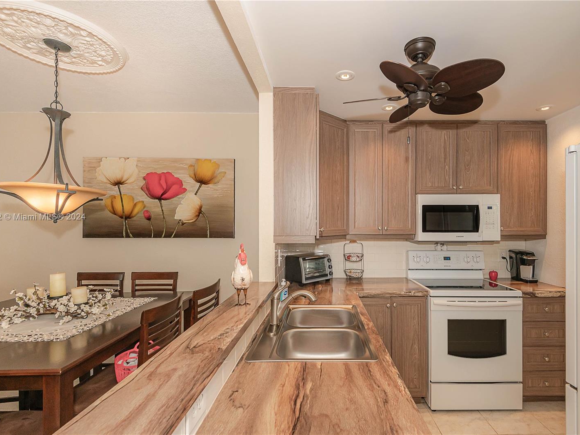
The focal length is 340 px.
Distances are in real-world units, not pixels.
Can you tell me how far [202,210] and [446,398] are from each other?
2678 millimetres

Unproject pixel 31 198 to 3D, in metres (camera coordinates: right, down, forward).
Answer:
(-1.64, -0.12, 2.11)

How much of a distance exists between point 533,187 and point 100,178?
413 cm

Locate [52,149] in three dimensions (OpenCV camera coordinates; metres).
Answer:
(-2.39, -0.68, 3.35)

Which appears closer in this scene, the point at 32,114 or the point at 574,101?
the point at 574,101

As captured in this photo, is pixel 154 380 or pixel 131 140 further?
pixel 131 140

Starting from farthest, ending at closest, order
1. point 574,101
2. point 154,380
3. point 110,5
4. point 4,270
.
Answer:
point 4,270, point 574,101, point 110,5, point 154,380

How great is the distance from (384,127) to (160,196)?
7.42 feet

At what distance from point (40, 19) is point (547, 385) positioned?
436cm

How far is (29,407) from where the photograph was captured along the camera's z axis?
2.10 metres

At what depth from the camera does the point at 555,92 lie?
2540 mm

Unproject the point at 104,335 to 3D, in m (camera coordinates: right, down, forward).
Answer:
(-1.03, 0.65, 1.85)

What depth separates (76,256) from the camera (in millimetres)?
3338

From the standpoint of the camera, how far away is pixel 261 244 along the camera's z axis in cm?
244

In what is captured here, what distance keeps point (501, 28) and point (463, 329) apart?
219 centimetres

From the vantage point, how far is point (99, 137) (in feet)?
11.0

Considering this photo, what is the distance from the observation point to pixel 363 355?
149cm

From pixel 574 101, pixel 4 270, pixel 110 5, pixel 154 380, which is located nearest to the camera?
pixel 154 380

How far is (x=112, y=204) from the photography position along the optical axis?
330cm

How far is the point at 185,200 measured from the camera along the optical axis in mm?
3328

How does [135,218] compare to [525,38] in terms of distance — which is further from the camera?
[135,218]

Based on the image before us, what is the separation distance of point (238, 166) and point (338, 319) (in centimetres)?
189

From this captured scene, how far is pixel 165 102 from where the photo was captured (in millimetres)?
3099
